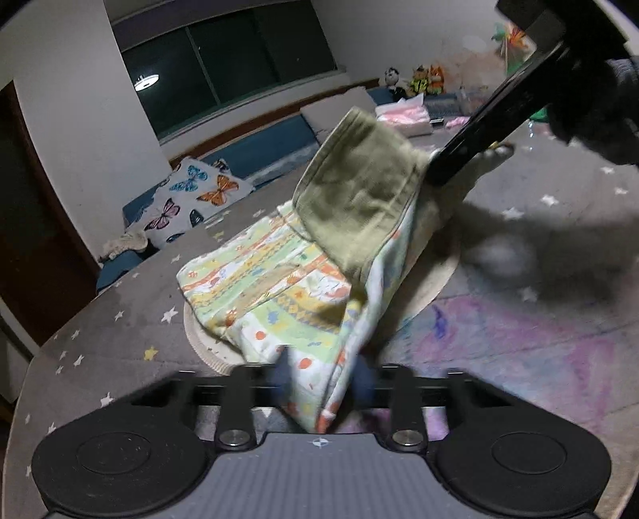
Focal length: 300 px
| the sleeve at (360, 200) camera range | 18 cm. |
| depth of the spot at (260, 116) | 204 cm. |
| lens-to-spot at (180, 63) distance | 183 cm. |
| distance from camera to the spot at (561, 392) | 11 cm. |
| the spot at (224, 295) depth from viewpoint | 30 cm. |
